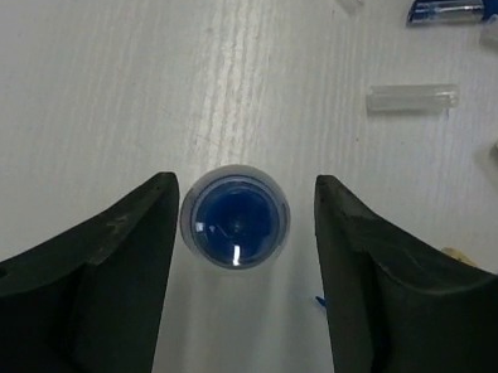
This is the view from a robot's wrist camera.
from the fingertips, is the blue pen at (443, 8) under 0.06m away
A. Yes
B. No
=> B. No
